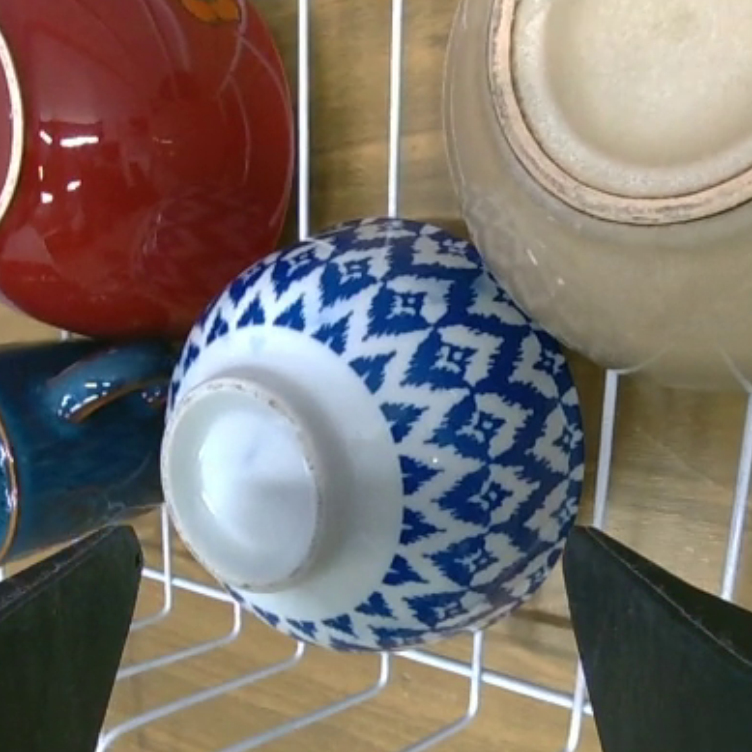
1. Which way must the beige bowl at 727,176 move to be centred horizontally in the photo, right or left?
left
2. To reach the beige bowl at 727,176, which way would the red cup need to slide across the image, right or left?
right
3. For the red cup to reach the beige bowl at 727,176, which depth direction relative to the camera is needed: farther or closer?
closer
